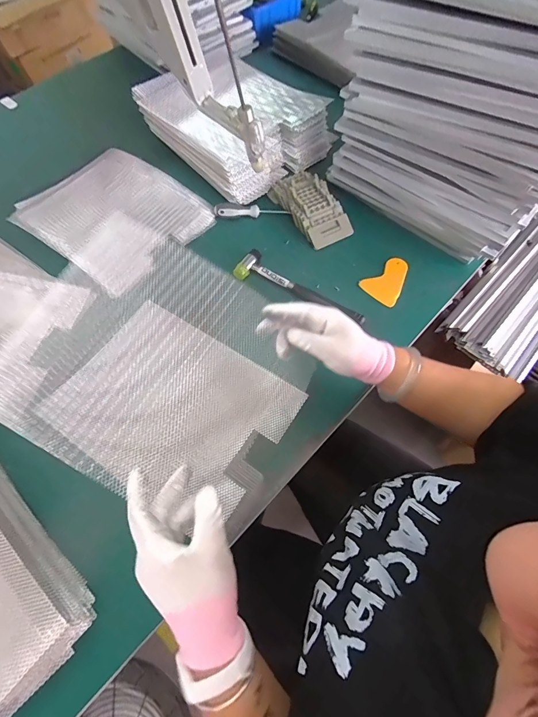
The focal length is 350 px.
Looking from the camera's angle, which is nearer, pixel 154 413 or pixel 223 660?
pixel 223 660

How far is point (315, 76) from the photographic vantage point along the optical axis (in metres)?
0.933

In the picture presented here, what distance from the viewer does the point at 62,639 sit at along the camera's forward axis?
375 millimetres

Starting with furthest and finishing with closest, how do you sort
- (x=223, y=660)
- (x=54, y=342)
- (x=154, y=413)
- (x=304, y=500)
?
(x=304, y=500)
(x=54, y=342)
(x=154, y=413)
(x=223, y=660)

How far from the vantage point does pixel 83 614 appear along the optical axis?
402 mm

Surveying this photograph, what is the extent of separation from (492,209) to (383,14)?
30.6cm

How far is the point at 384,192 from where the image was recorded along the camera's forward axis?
651 mm

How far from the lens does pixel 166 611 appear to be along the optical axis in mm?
299

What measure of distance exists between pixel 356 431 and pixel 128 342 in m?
0.481

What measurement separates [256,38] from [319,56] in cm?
20.6

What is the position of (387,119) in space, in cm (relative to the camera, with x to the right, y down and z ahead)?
(17.6, -35.4, 52.3)

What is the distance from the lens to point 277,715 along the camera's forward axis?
0.302m

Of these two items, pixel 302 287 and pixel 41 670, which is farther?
pixel 302 287

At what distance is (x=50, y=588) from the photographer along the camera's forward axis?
394 mm

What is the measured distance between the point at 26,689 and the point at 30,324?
19.57 inches

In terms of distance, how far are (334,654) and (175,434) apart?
26.1cm

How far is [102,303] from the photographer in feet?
2.038

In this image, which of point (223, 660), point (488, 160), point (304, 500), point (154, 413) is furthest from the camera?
point (304, 500)

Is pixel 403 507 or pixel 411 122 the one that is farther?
pixel 411 122

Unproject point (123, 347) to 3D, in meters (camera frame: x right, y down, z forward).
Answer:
(-0.165, -0.012, 0.400)

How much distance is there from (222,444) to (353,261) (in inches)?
16.05

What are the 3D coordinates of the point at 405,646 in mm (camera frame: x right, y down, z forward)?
(180, 380, 466)

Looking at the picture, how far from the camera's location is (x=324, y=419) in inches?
22.45
